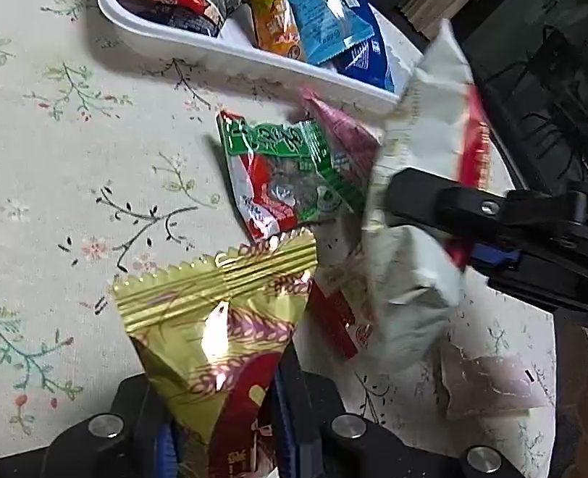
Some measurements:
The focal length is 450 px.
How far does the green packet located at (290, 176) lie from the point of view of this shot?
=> 9.9 in
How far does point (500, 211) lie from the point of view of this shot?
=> 5.6 in
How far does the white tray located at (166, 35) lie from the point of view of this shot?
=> 8.7 in
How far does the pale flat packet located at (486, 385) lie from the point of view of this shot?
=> 10.2 in
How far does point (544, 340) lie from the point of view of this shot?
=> 15.4 in
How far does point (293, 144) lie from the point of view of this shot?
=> 10.4 in
